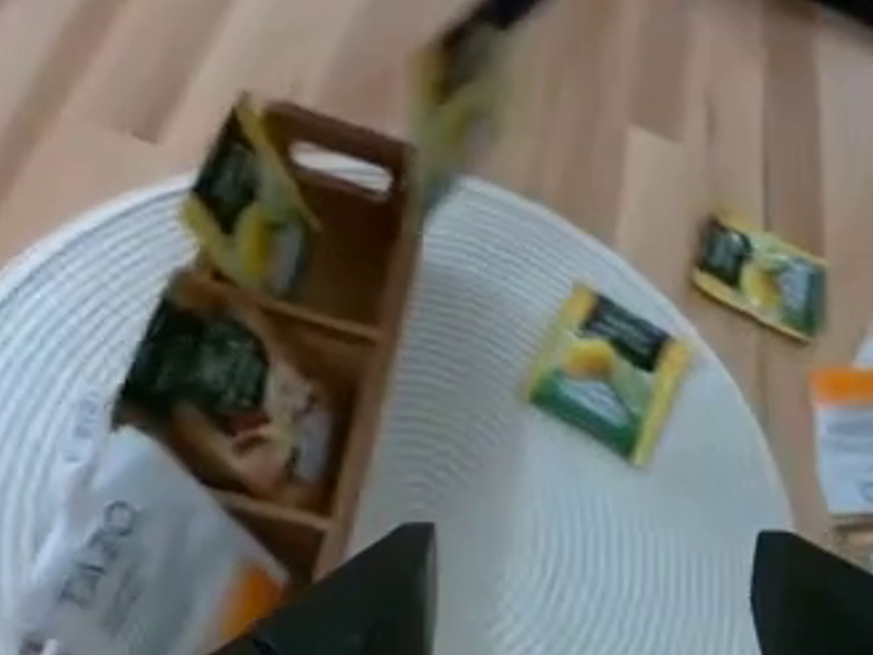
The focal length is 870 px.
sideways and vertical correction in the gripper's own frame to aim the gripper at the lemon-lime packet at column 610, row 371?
right 2.5 cm; down 6.2 cm
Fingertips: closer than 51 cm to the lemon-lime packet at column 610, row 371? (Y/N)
Y
